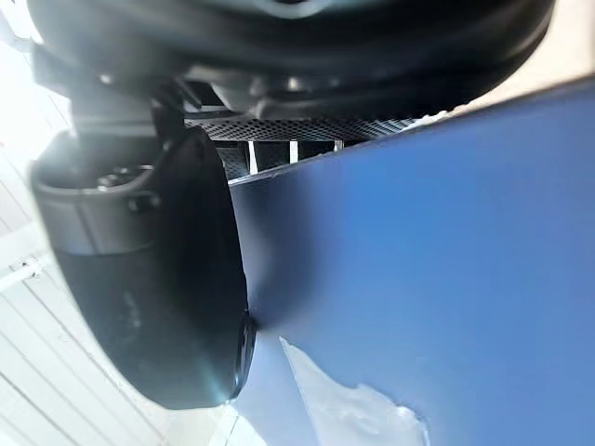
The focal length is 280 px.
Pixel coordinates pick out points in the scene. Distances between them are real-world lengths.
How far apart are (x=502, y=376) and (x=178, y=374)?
6.8 cm

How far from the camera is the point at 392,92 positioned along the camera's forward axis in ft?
0.188

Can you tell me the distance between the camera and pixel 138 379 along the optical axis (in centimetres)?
6.1

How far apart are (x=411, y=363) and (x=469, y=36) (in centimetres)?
7.1

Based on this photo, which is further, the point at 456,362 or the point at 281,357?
the point at 281,357

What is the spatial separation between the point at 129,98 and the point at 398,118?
0.184 feet

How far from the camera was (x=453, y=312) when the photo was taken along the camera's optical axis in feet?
0.181

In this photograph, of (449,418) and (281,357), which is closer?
(449,418)

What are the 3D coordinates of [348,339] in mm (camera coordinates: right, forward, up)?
(12, 77, -32)

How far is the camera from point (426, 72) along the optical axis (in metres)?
0.056

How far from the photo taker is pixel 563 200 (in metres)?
0.039

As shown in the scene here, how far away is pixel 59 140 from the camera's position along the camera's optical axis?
0.151 ft

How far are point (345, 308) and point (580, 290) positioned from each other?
1.79 inches

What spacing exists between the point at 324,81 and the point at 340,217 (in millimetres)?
27

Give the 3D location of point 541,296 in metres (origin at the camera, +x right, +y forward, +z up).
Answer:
(0.039, 0.046, -0.012)

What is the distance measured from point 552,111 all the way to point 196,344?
72 mm

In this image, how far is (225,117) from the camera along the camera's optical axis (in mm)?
66

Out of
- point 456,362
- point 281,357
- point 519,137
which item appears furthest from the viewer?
point 281,357

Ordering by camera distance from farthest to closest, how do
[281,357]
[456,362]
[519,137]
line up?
[281,357] → [456,362] → [519,137]

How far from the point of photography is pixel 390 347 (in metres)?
0.069

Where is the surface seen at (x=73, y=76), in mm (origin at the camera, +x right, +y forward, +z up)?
(-38, 46, 25)

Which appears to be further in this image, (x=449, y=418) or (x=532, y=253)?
(x=449, y=418)

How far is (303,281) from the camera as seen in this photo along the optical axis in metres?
0.076
